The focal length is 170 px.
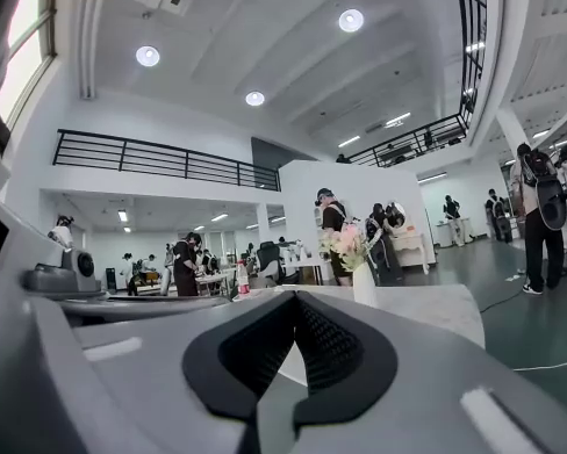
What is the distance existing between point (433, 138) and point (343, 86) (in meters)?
3.486

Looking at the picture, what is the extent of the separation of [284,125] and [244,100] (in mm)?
1886

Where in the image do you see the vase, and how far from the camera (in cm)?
[364, 283], 49.3 cm

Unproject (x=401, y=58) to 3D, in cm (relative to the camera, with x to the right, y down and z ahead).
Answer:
(364.9, -526.5, 331.3)

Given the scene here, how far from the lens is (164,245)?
6978 millimetres

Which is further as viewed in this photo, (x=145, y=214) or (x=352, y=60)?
(x=145, y=214)

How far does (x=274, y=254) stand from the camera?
12.251 feet

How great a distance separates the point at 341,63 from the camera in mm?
3888

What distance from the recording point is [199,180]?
406.7cm

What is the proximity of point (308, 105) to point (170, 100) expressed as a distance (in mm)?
4723

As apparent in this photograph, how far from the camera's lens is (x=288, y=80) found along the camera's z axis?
4542mm

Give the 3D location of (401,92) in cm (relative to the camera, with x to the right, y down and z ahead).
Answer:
(445.9, -509.9, 466.9)

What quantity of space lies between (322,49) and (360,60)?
1.345 m

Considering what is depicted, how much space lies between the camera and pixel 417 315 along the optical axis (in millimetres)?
452

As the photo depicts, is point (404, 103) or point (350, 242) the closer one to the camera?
point (350, 242)

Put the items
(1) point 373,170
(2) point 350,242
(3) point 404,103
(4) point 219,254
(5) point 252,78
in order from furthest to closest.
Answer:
(4) point 219,254 → (3) point 404,103 → (5) point 252,78 → (1) point 373,170 → (2) point 350,242

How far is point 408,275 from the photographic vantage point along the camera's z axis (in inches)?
113.02

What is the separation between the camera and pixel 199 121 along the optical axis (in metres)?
4.413
